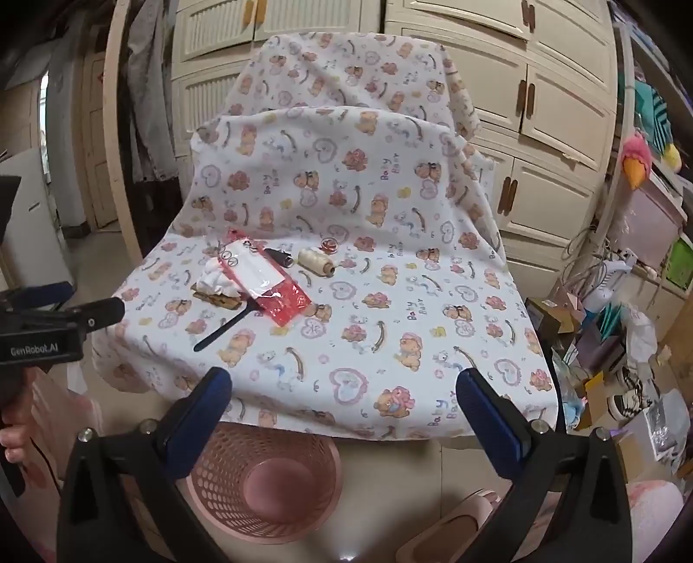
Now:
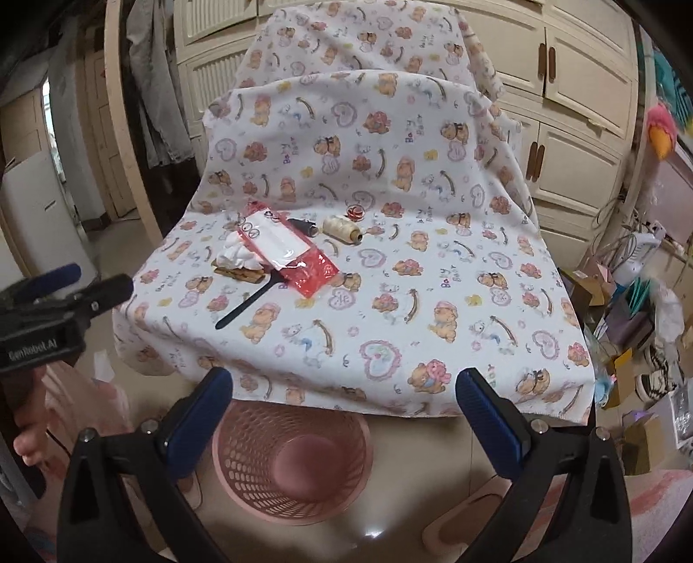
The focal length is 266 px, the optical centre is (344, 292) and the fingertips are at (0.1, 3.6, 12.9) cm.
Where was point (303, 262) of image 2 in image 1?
[278, 292]
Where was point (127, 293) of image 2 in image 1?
[120, 314]
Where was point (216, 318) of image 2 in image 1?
[194, 341]
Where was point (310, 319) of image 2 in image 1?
[284, 346]
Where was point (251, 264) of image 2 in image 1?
[230, 291]
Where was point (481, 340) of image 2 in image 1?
[444, 368]
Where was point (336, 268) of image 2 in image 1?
[309, 299]
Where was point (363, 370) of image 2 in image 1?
[332, 395]
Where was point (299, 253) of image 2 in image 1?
[275, 283]
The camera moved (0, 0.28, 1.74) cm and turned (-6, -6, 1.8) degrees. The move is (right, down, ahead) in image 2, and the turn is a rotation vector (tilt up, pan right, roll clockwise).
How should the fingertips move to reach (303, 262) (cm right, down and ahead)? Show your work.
Same point in image 1: (278, 292)
Lens distortion: small
Without the rotation = (278, 292) rotated by (6, 6, -1.8) degrees = (306, 266)
Disparity in y = 266 - 262 = 4 px, too small to triangulate
Depth by eye ≈ 26.2 cm
Right of the camera = (x - centre x) × depth / focal length = (303 - 344) × 26.2 / 266 = -4.0 cm
Down from the camera = (y - centre y) × depth / focal length = (262 - 292) × 26.2 / 266 = -3.0 cm
Offset = (right, down, depth) - fingertips = (-4.0, -3.0, 26.2) - (0.1, 3.6, 12.9) = (-4.1, -6.6, 13.3) cm
Is that point where the fingertips would close? no
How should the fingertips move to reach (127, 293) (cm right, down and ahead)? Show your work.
Same point in image 1: (120, 314)
Lens distortion: too large to triangulate
Depth by eye ≈ 13.0 cm
Right of the camera ≈ -14.1 cm
Down from the camera ≈ 0.1 cm
Offset = (right, down, depth) - fingertips = (-14.1, 0.1, 13.0) - (0.1, 3.6, 12.9) = (-14.2, -3.5, 0.1) cm
Is that point where the fingertips would close? no
